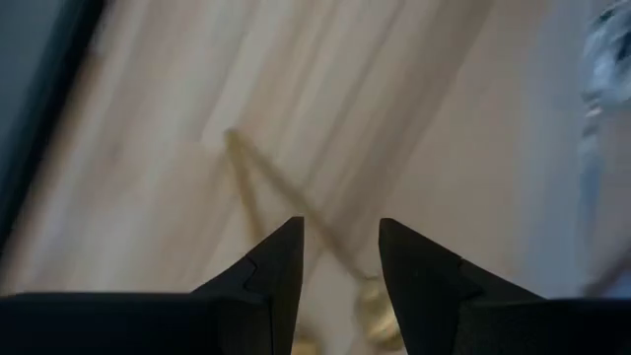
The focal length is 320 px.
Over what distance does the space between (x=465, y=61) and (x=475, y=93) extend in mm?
19

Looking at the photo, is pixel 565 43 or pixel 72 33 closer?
pixel 565 43

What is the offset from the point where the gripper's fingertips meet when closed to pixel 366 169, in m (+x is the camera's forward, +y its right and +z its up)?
(0.083, 0.019, 0.026)

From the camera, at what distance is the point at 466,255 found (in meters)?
0.176

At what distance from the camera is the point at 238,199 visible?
0.707ft

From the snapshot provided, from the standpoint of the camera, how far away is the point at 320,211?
20.0 centimetres

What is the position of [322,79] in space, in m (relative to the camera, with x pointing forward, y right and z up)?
(0.202, 0.003, 0.064)

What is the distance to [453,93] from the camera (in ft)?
0.593

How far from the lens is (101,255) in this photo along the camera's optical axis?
24.5cm

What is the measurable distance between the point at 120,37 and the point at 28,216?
0.170 m

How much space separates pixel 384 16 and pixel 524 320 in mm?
190

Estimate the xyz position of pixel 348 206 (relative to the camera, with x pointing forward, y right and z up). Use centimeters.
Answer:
(19.5, 1.9, -1.6)

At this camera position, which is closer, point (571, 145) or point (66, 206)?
point (571, 145)

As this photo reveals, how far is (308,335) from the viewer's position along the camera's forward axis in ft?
0.652

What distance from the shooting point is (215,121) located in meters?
0.222

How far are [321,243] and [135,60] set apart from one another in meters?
0.197

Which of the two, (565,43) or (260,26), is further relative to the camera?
(260,26)

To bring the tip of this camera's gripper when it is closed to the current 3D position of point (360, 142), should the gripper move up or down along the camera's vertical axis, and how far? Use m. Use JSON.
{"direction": "up", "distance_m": 0.042}

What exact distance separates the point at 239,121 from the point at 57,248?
19.0cm

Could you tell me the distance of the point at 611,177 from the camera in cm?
15.7

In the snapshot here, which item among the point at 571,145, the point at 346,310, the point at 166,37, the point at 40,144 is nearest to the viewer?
the point at 571,145

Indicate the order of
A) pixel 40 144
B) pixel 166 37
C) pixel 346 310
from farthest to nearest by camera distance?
pixel 40 144, pixel 166 37, pixel 346 310

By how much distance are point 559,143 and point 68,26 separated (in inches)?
14.18

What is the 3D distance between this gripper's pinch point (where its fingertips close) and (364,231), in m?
0.085

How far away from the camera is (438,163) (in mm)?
182

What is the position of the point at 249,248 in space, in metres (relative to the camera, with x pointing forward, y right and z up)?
(0.212, -0.045, -0.045)

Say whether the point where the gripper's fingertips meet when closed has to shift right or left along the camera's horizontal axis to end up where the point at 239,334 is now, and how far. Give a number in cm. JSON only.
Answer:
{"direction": "left", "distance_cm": 2.0}
